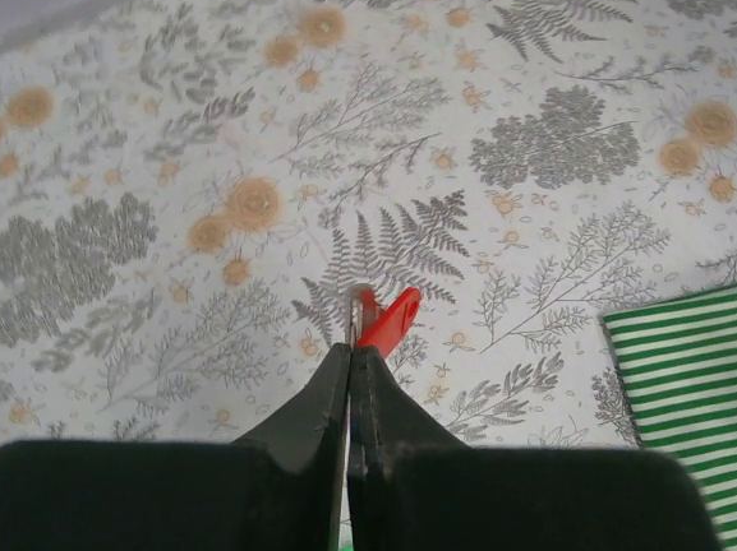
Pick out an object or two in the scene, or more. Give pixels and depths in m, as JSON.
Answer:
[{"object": "red tag", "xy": [392, 323], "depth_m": 0.164}]

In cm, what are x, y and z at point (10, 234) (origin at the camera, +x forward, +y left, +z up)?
(39.2, 28.8, 3.3)

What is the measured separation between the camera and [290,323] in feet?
1.20

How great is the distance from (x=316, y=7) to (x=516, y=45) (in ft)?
0.58

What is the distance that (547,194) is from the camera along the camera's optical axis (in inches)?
15.12

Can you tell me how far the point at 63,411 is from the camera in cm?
35.2

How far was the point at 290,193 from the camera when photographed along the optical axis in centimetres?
39.2

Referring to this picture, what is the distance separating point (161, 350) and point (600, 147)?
0.37m

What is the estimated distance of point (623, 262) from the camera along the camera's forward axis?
368 millimetres

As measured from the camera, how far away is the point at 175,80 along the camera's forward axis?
0.42 m

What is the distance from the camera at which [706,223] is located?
373 millimetres

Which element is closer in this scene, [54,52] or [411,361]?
[411,361]

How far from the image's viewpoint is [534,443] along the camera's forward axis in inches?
13.23

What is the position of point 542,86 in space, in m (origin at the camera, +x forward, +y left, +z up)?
(0.410, -0.141, 0.154)

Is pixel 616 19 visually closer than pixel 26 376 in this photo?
No

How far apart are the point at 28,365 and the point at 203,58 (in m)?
0.29

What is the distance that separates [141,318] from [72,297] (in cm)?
5.9

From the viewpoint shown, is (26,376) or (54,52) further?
(54,52)
